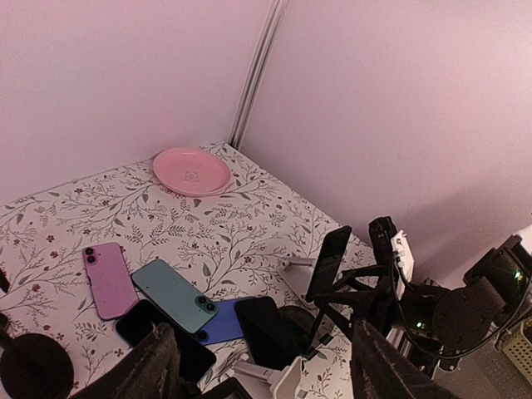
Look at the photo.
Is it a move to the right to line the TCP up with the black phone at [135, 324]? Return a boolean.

false

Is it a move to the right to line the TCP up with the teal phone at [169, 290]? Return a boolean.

false

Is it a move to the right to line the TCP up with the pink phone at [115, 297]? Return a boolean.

false

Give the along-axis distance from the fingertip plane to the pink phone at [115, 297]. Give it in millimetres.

Something like 212mm.

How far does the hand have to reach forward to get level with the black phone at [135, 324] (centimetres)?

Around 17.6cm forward.

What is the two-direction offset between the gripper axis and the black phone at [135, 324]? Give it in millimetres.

It's 185mm left and 233mm down.

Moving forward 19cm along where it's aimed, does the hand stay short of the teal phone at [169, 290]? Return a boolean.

true

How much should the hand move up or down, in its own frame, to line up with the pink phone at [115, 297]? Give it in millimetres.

It's 218mm down in the gripper's frame.

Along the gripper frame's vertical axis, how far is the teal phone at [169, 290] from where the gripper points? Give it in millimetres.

Move the gripper 231mm down.

